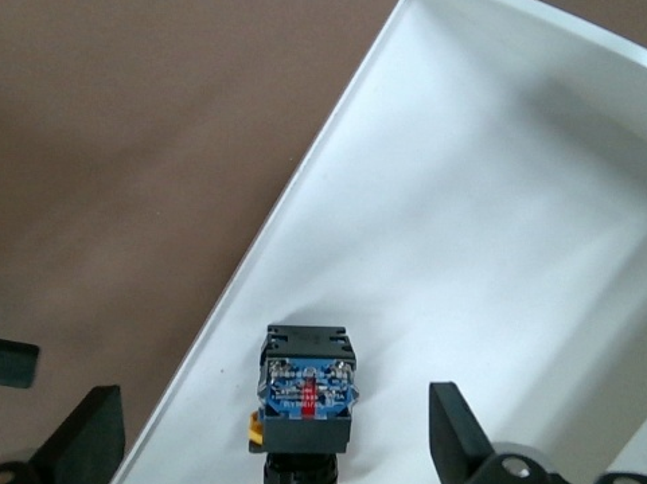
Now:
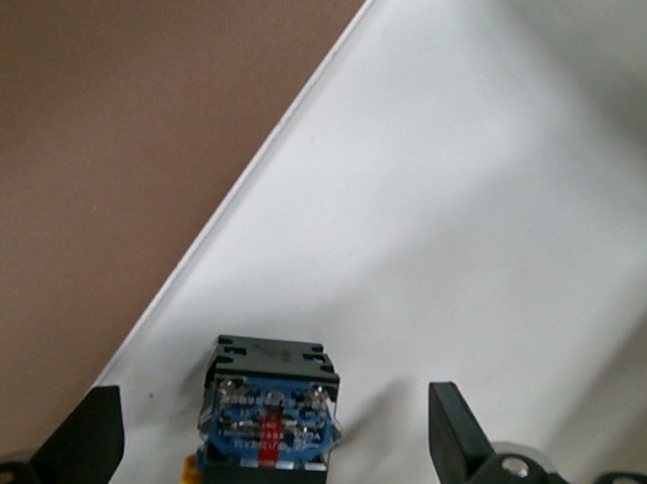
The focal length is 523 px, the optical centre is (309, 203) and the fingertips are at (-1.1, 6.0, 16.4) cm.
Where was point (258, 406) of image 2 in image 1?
[298, 378]
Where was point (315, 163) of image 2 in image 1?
[330, 198]
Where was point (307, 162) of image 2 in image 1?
[323, 198]
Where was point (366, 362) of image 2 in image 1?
[379, 338]
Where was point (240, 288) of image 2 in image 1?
[281, 294]
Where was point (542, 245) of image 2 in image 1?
[517, 240]
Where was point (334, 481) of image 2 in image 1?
[357, 425]
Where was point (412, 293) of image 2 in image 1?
[413, 286]
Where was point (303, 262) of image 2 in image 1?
[327, 271]
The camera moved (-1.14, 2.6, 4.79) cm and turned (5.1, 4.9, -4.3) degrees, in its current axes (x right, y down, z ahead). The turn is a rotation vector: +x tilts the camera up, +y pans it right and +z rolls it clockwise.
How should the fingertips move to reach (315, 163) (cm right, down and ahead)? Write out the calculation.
In image 1: (330, 198)
Lens distortion: small
With the camera's turn undone = (330, 198) rotated by (-5.1, -4.9, 4.3) degrees = (284, 245)
Disparity in y = 245 - 163 = 82 px
Pixels from centre = 245 - 203 = 42 px
Depth = (focal length · move down - pixels from centre · move ahead) / disparity = (523 · 2.6 - 42 · 4.79) / 82 = (1359.8 - 201.18) / 82 = 1158.62 / 82 = 14.1 cm
Right of the camera = (x - centre x) · depth / focal length = (315 - 309) · 14.1 / 523 = 0.2 cm
Down from the camera = (y - centre y) · depth / focal length = (163 - 203) · 14.1 / 523 = -1.1 cm
Offset = (right, down, depth) - fingertips = (0.2, -1.1, 14.1) - (-1.1, 6.0, 16.4) = (1.3, -7.1, -2.3) cm
Would the fingertips close on that exact spot? no
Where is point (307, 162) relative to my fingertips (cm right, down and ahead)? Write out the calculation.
In image 1: (323, 198)
Lens distortion: small
With the camera's turn undone = (323, 198) rotated by (-5.1, -4.9, 4.3) degrees = (277, 244)
Disparity in y = 244 - 162 = 82 px
Pixels from centre = 244 - 203 = 41 px
Depth = (focal length · move down - pixels from centre · move ahead) / disparity = (523 · 2.6 - 41 · 4.79) / 82 = (1359.8 - 196.39) / 82 = 1163.41 / 82 = 14.2 cm
Right of the camera = (x - centre x) · depth / focal length = (307 - 309) · 14.2 / 523 = -0.1 cm
Down from the camera = (y - centre y) · depth / focal length = (162 - 203) · 14.2 / 523 = -1.1 cm
Offset = (right, down, depth) - fingertips = (-0.1, -1.1, 14.2) - (-1.1, 6.0, 16.4) = (1.0, -7.1, -2.2) cm
Would the fingertips close on that exact spot? no
